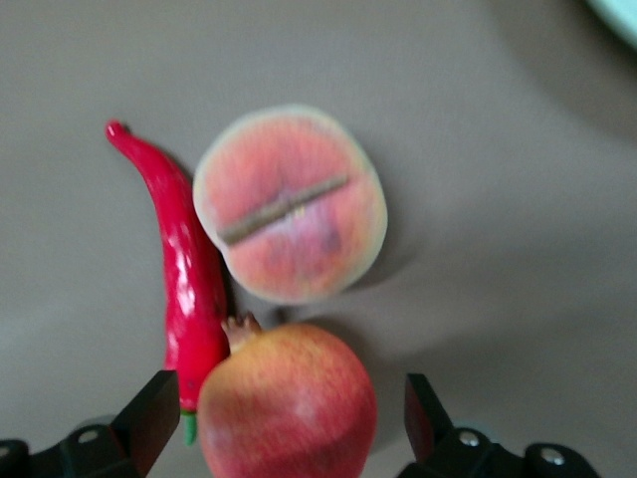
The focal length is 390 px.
- In a mirror-image copy of this picture, where would the peach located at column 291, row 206 be relative to the chili located at column 193, row 279: left or right?
Options: right | left
- left
- If the chili located at column 193, row 279 were pushed straight toward the peach, which way would it move from the camera's view, left or right?
Options: left | right
- right
